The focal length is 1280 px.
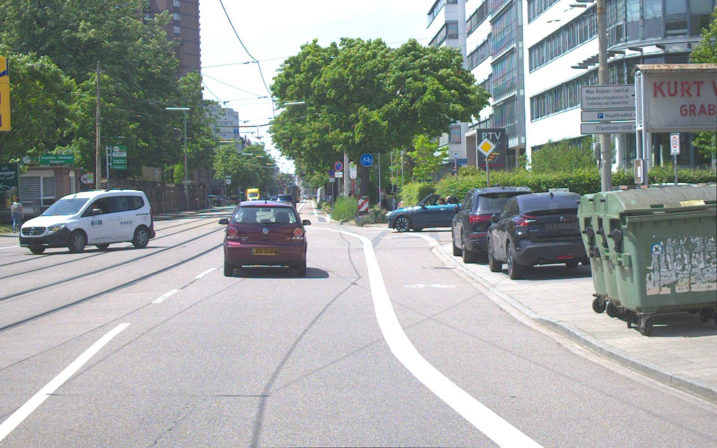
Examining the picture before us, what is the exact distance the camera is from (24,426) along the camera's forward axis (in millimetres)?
8776

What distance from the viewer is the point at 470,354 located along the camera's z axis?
41.4ft

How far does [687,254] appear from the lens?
12.7 metres

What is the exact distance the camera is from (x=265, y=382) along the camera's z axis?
10.8 meters

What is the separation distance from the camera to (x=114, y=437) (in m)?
8.30

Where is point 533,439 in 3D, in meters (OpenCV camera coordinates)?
(1.13, 1.40, 8.20)

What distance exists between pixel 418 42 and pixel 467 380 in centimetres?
5256

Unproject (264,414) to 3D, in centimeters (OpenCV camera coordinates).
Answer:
(-65, 138, 912)

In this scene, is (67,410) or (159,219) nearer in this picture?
(67,410)

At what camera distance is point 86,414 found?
363 inches

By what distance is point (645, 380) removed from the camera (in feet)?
35.2

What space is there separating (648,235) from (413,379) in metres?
3.26

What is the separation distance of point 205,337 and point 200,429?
5.48m

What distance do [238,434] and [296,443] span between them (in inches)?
18.6

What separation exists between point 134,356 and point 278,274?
12.7m

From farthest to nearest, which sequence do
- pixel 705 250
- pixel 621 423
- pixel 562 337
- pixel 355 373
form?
pixel 562 337 > pixel 705 250 > pixel 355 373 > pixel 621 423

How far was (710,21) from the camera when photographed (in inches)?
2418

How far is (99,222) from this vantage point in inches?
1482

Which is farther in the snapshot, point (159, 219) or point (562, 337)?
point (159, 219)

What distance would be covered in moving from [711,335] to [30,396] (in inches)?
265

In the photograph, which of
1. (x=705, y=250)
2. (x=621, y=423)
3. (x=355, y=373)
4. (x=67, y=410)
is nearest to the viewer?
(x=621, y=423)

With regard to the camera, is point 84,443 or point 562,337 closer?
point 84,443

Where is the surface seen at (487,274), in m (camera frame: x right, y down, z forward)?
(2.57, 1.07, 25.09)
